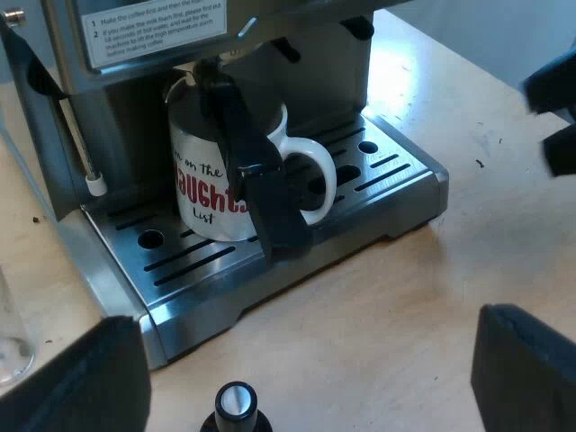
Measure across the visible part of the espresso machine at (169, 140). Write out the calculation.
Real size ≈ 29.1 cm
Opposite edges: (44, 209), (372, 31)
Size in pixels = √((372 - 44)² + (209 - 31)²) = 373 px
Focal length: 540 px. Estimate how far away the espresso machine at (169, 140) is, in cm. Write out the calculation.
Distance from the camera = focal length × real size / size in pixels = 540 × 29.1 / 373 = 42.1 cm
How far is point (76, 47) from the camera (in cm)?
23.1
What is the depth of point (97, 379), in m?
0.09
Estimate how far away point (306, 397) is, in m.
0.40
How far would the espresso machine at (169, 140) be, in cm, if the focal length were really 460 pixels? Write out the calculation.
Distance from the camera = focal length × real size / size in pixels = 460 × 29.1 / 373 = 35.9 cm
